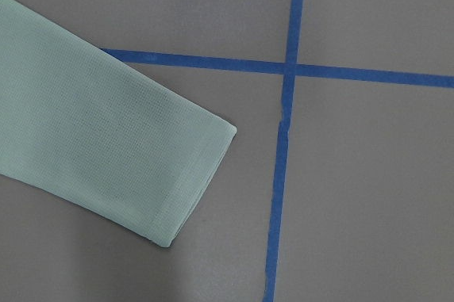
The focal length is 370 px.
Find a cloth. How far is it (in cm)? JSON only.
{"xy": [45, 110], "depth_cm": 32.4}
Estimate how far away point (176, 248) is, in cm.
33.1
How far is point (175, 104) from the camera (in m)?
0.32
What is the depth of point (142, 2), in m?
0.32
